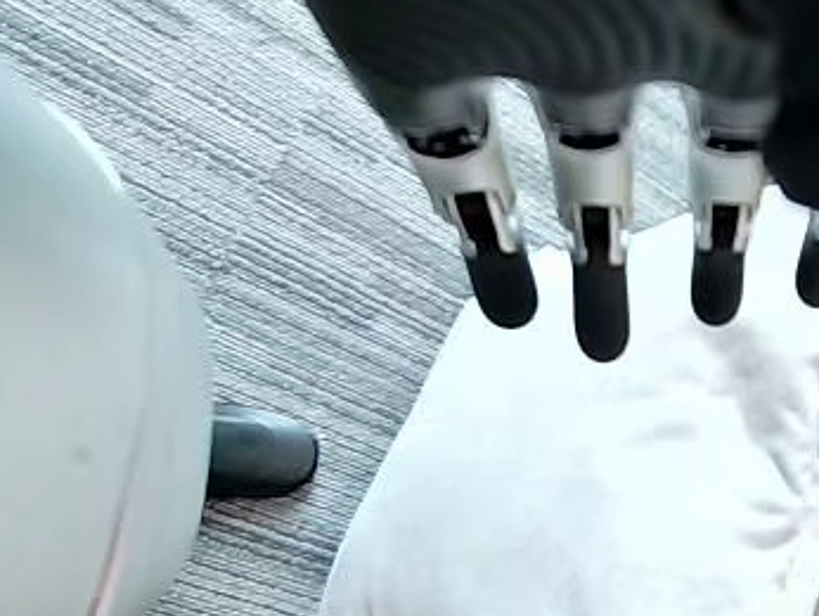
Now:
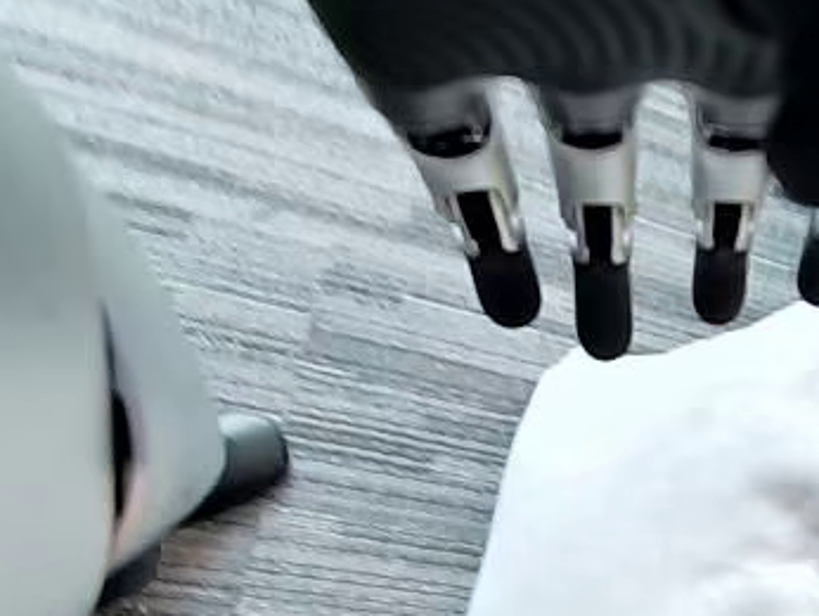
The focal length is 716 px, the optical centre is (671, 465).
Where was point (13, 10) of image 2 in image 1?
out of view
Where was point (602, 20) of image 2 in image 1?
on the gripper
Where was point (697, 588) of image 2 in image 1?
[625, 415]
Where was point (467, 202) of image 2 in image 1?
on the gripper
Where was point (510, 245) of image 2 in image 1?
on the gripper
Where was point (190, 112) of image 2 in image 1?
out of view
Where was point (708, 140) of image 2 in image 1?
on the gripper
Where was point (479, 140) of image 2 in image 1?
on the gripper
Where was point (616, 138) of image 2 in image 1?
on the gripper
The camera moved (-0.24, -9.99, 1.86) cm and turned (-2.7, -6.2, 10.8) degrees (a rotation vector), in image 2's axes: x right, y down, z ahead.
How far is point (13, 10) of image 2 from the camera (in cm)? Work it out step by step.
Match in image 1: out of view, so can't triangulate
Depth ~ 51.9 cm
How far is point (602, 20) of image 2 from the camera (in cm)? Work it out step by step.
Match in image 1: it moves with the camera, so can't triangulate
Depth ~ 6.5 cm
